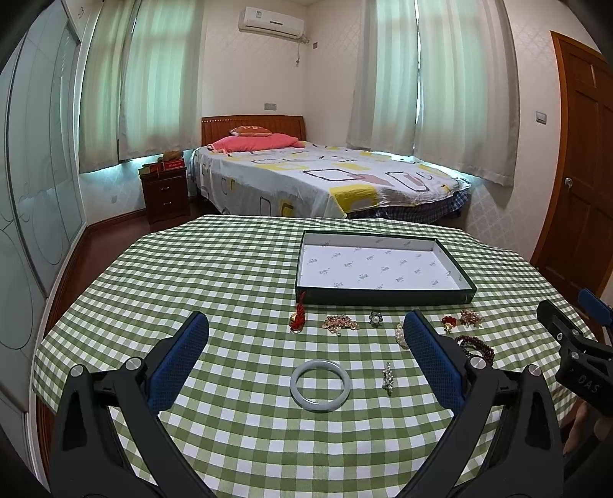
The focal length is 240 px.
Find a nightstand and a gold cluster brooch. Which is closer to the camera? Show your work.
Nightstand: at (163, 192), depth ≈ 184.6 cm
Gold cluster brooch: at (340, 324), depth ≈ 32.7 cm
Depths: 32.7 < 184.6
Closer to the camera: gold cluster brooch
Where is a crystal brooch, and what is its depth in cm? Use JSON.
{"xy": [388, 378], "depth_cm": 24.2}
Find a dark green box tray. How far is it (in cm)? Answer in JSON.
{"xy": [383, 298], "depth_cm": 35.5}
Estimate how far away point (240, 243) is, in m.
0.546
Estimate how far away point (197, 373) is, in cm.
23.9
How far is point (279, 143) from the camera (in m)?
2.213
